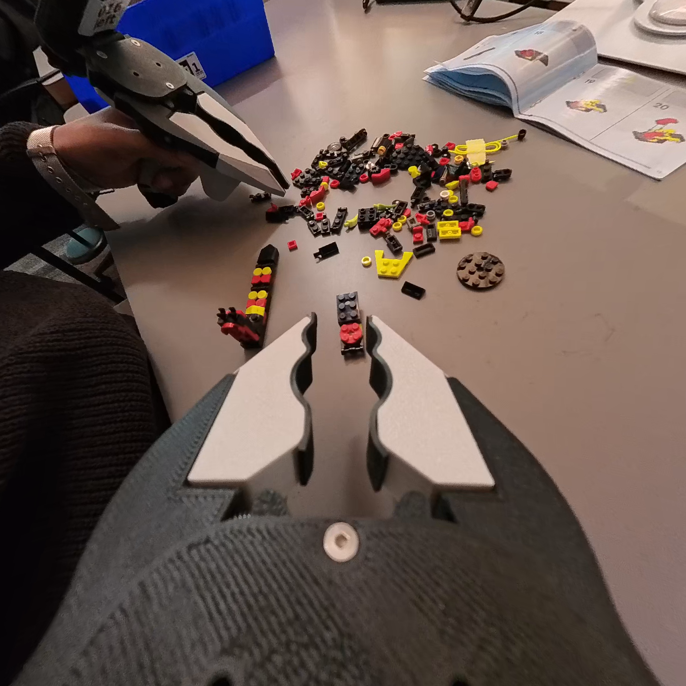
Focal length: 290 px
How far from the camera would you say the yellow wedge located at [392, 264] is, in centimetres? The yellow wedge located at [392, 264] sits about 23.0 cm away.
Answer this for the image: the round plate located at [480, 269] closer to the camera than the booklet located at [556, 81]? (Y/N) Y.
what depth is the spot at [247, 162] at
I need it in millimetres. Roughly 255 mm from the viewpoint.
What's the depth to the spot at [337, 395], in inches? Close to 7.7 in.
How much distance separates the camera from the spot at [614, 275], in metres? Looks like 0.191 m.
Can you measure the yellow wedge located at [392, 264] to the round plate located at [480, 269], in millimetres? Somewhere around 64 mm.
